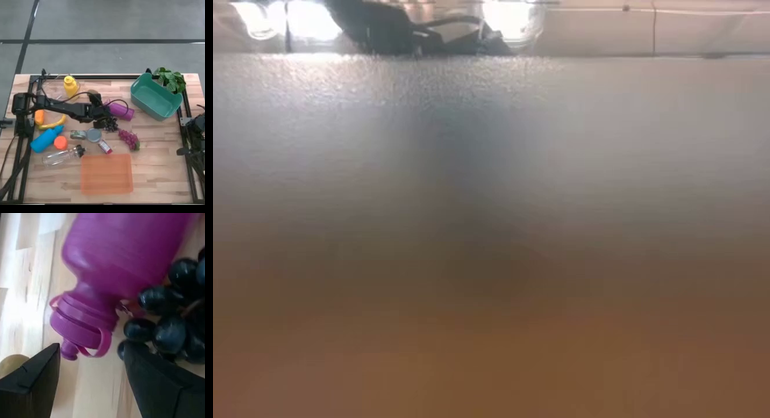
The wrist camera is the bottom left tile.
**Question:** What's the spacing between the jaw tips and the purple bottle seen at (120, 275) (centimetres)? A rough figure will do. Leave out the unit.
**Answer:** 5

